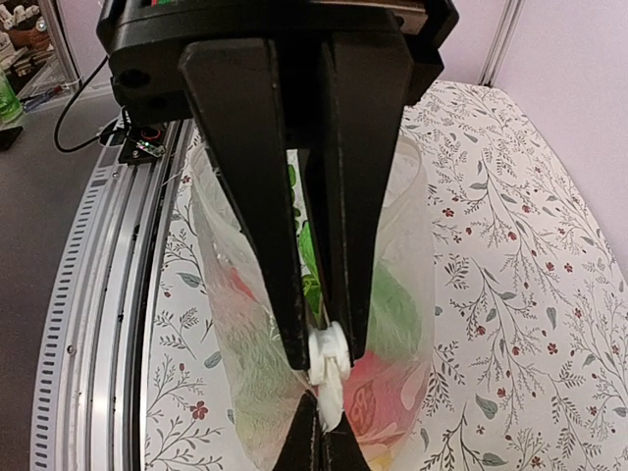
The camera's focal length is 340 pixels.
est. distance point column 531, row 322 to point column 583, row 287 (m): 0.13
point column 483, row 401 depth from viewpoint (m): 0.30
range offset point column 460, row 104 behind point column 444, row 369 (m): 0.31
point column 531, row 322 camera depth (m): 0.35
point column 583, row 287 depth (m): 0.38
point column 52, row 325 depth beyond point column 246, row 152 (m): 0.25
